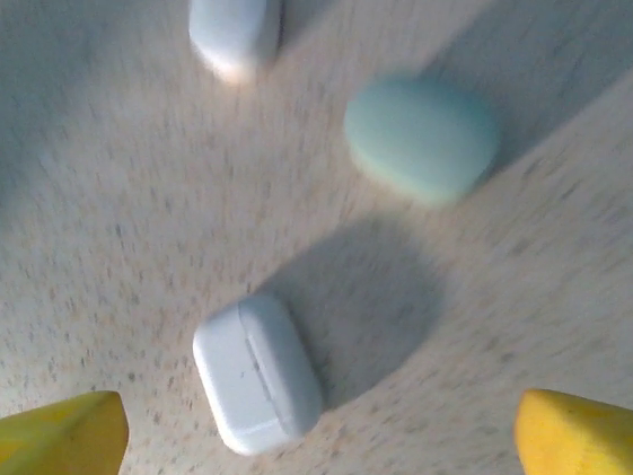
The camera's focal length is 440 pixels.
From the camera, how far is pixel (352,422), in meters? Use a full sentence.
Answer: Seen from the camera, pixel (352,422) lies at a depth of 0.174m.
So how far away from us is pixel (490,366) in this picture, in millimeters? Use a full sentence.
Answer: The depth of pixel (490,366) is 163mm.
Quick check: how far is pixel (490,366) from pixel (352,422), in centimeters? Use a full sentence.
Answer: From pixel (490,366) to pixel (352,422) it is 5.8cm.
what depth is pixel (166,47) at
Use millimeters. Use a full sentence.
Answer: The depth of pixel (166,47) is 244mm.
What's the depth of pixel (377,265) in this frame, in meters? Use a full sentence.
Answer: Pixel (377,265) is at a depth of 0.184m.
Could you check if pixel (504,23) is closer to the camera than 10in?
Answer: yes
